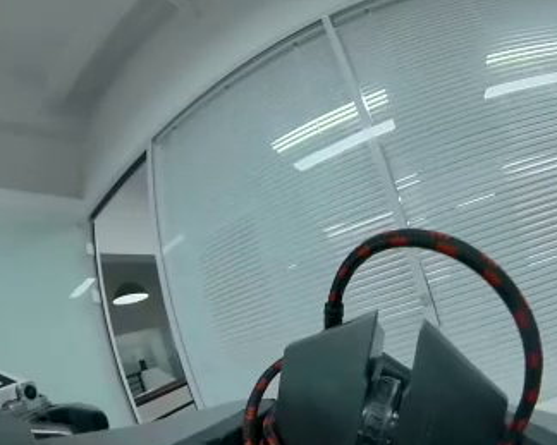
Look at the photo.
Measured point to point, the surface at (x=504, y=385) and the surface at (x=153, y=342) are 5.32 meters apart.
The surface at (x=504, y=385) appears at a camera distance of 0.50 meters.
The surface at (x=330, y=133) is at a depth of 1.02 meters.
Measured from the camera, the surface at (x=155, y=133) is 1.61 meters away.
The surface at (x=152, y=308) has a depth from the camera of 4.50 meters.
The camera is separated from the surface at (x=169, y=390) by 2.34 meters.
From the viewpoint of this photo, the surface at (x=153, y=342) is 4.56 meters away.
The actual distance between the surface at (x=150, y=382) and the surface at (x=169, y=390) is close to 3.14 meters.
